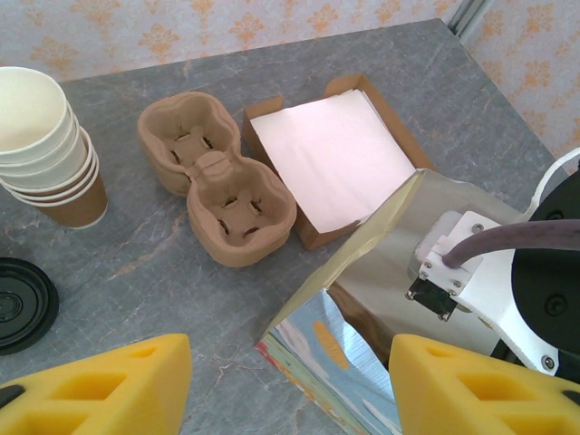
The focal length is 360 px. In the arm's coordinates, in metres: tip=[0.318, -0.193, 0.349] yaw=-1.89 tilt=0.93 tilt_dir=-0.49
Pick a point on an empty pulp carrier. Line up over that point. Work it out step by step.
Empty pulp carrier: at (217, 177)
Where the gripper would land: (226, 384)
Error right in the picture ≈ -0.028 m
Error up in the picture ≈ 0.206 m
Picture right, in the arm's axes = (cos(yaw), sin(yaw)) = (cos(-1.89), sin(-1.89)) = (-0.314, -0.949)
Picture up, in the arm's axes = (-sin(yaw), cos(yaw)) = (0.949, -0.314)
Move = error right · picture right + error up · picture up = -0.028 · (-0.314, -0.949) + 0.206 · (0.949, -0.314) = (0.204, -0.038) m
Target = tip + move = (0.318, -0.193) + (0.204, -0.038) = (0.522, -0.231) m
Length of the move = √(0.204² + (-0.038)²) = 0.208 m
Lined up already (within 0.02 m)? 0.208 ≥ 0.02, so no
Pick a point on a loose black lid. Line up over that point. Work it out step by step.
Loose black lid: at (19, 304)
Where the gripper would land: (226, 384)
Error right in the picture ≈ -0.212 m
Error up in the picture ≈ 0.072 m
Picture right, in the arm's axes = (cos(yaw), sin(yaw)) = (cos(-1.89), sin(-1.89)) = (-0.314, -0.949)
Picture up, in the arm's axes = (-sin(yaw), cos(yaw)) = (0.949, -0.314)
Move = error right · picture right + error up · picture up = -0.212 · (-0.314, -0.949) + 0.072 · (0.949, -0.314) = (0.135, 0.179) m
Target = tip + move = (0.318, -0.193) + (0.135, 0.179) = (0.453, -0.014) m
Length of the move = √(0.135² + 0.179²) = 0.224 m
Lined up already (within 0.02 m)? 0.224 ≥ 0.02, so no
